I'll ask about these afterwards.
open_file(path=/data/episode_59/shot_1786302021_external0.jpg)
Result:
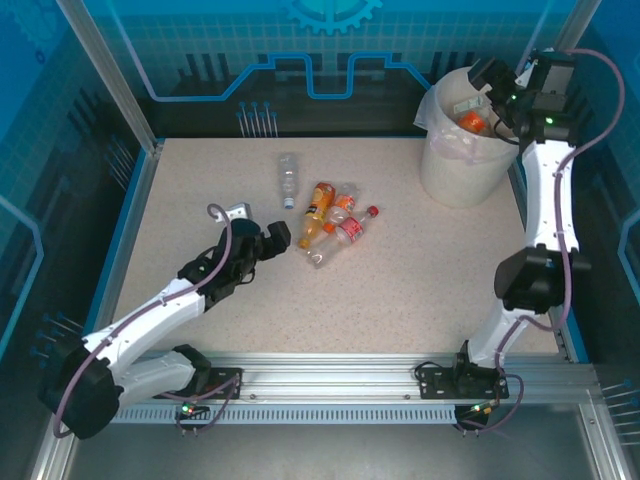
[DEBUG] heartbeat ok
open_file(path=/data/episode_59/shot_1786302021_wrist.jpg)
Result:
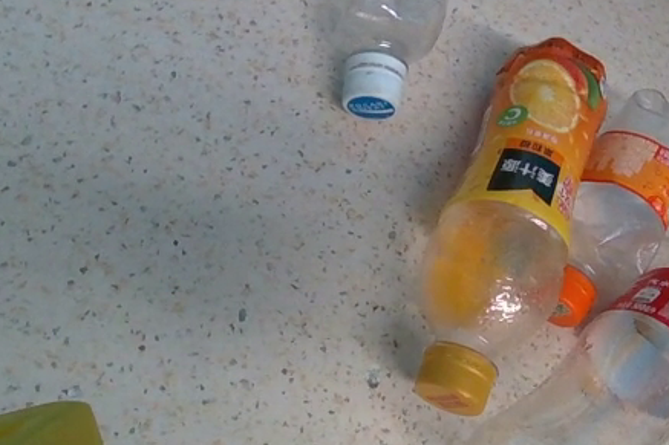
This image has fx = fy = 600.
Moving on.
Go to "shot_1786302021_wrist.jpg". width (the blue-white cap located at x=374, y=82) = 1.1 in.
